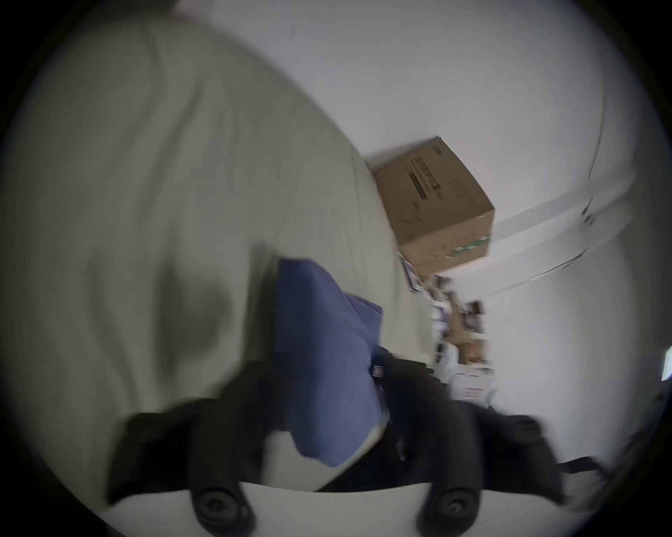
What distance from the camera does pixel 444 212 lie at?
2.630ft

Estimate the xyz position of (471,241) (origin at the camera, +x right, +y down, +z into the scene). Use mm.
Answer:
(703, -146, 876)

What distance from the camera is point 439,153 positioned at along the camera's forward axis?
90.5cm

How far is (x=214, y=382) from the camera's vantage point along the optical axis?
0.366 ft

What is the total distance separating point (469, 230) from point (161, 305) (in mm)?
1037

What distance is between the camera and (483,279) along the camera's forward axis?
2.54m

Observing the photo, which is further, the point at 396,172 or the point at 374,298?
the point at 396,172

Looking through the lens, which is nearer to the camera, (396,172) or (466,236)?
(466,236)

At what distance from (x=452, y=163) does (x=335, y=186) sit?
2.663 feet

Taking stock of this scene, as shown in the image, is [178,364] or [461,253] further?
[461,253]

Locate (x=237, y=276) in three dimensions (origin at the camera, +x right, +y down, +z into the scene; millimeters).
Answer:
(-89, 6, 166)

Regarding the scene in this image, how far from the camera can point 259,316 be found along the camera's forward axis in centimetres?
17.1

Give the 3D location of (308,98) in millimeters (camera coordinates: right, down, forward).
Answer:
(-126, -766, 666)

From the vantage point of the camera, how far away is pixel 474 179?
2.454 ft

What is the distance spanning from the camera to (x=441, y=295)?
1.20 m

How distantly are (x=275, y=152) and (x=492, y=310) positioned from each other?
3.45 meters

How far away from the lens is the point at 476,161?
108.7cm

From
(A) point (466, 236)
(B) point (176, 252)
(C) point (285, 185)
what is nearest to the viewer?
(B) point (176, 252)

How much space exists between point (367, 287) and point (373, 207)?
1.412 ft

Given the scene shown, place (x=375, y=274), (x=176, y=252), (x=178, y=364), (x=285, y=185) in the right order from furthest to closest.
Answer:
(x=375, y=274) > (x=285, y=185) > (x=176, y=252) > (x=178, y=364)

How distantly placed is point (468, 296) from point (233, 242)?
3.29 m

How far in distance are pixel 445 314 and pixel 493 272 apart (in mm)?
2185

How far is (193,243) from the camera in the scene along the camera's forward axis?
0.14m
